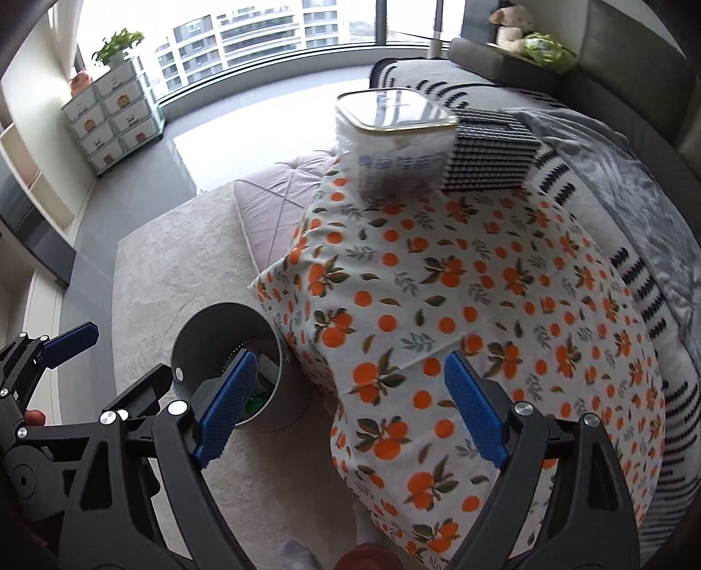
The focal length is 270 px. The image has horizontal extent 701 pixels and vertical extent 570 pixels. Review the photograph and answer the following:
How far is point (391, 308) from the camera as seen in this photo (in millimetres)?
311

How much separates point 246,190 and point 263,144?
0.596 meters

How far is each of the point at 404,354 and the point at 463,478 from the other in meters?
0.159

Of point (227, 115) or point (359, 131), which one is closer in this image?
point (359, 131)

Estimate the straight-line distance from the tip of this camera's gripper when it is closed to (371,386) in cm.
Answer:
15.7

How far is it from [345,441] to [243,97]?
2.380 meters

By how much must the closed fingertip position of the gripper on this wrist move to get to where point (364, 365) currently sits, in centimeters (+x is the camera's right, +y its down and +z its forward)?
(1.4, 5.2, 15.0)

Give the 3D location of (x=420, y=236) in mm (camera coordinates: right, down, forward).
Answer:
(98, -64, 363)

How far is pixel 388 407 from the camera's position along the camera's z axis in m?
0.255

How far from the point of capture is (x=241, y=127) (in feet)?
4.642

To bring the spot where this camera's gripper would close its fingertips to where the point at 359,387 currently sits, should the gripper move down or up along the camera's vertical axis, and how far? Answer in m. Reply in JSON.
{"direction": "down", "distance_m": 0.073}

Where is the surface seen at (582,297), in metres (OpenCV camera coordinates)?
(0.362, 0.024, 0.304)

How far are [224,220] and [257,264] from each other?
1.202 feet

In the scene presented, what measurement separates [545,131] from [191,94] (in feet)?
7.987

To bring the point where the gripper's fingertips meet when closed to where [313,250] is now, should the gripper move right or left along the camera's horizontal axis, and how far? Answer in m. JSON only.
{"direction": "left", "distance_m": 0.051}

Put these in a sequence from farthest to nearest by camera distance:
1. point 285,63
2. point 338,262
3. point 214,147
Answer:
point 285,63 > point 214,147 > point 338,262

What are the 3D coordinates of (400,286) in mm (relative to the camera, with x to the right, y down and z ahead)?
(61, 6, 322)

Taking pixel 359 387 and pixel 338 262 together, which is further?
pixel 338 262

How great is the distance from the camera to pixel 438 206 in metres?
0.392

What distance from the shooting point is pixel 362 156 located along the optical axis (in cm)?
30.9

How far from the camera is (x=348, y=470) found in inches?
10.48

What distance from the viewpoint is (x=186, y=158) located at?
1.284 metres

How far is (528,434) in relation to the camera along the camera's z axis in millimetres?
64

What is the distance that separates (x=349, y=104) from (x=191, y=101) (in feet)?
7.480

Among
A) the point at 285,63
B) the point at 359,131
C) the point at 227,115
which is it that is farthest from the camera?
the point at 285,63

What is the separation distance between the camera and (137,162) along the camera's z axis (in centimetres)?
136.1

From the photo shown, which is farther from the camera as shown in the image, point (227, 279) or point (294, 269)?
point (227, 279)
